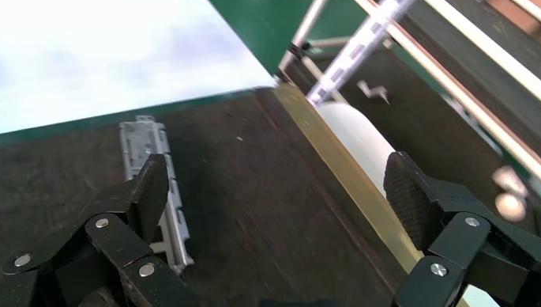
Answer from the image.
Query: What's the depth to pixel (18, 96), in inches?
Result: 14.0 in from the camera.
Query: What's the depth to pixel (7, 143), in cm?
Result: Roughly 23.8 cm.
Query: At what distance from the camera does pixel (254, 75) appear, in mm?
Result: It's 551 mm away.
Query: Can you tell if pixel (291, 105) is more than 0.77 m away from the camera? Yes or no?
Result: No
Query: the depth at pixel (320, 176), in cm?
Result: 34.6 cm.
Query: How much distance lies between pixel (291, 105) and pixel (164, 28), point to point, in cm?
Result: 25.8 cm
